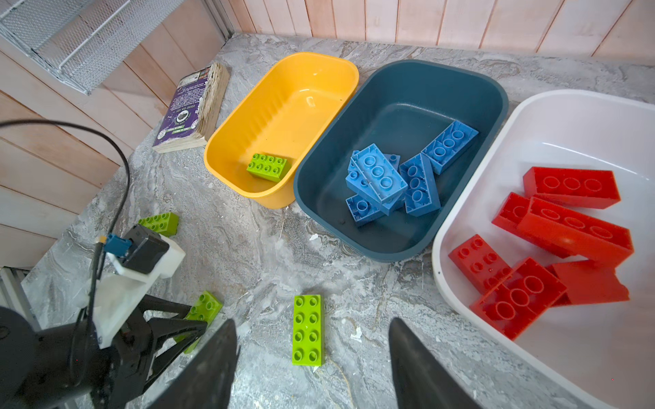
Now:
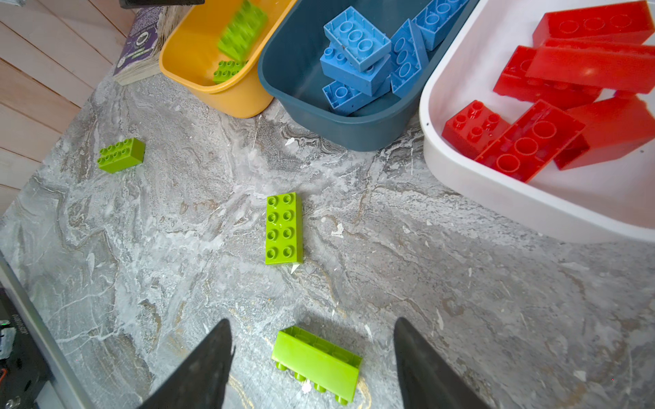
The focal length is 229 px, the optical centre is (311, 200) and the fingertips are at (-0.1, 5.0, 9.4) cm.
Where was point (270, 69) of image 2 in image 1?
[302, 186]
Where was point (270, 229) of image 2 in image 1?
[297, 330]
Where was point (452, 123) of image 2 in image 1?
[458, 254]
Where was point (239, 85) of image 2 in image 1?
[274, 194]
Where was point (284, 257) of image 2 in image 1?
[310, 361]
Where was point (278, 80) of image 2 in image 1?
[307, 190]
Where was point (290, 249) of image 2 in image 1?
[315, 353]
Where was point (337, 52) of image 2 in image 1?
[361, 177]
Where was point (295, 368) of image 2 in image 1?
out of view
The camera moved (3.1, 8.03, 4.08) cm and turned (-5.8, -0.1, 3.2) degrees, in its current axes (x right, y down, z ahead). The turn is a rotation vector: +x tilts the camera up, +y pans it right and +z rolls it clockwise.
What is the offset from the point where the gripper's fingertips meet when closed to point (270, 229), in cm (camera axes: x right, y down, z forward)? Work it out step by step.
Same point in image 1: (297, 330)
Lens distortion: small, but non-square pixels can throw off triangulation
Depth ≈ 22.0 cm
Right of the camera = (x − centre x) × depth ÷ focal length = (270 − 311) × 22.0 ÷ 229 = -3.9 cm
Down from the camera = (y − centre y) × depth ÷ focal length = (229 − 200) × 22.0 ÷ 229 = 2.8 cm
From the fingertips = (right, down, depth) − fingertips = (-3.9, 2.8, 22.0) − (-0.1, 5.0, 9.4) = (-3.8, -2.2, 12.6) cm
Is that point where the fingertips would close? no
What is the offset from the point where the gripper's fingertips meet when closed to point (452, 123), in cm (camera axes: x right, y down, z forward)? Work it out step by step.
Same point in image 1: (458, 254)
Lens distortion: small, but non-square pixels can throw off triangulation
Depth ≈ 19.7 cm
Right of the camera ≈ 12.2 cm
Down from the camera ≈ -6.2 cm
From the fingertips = (right, down, depth) − fingertips = (12.2, -6.2, 19.7) − (-0.1, 5.0, 9.4) = (12.3, -11.2, 10.3) cm
Is that point where the fingertips would close? no
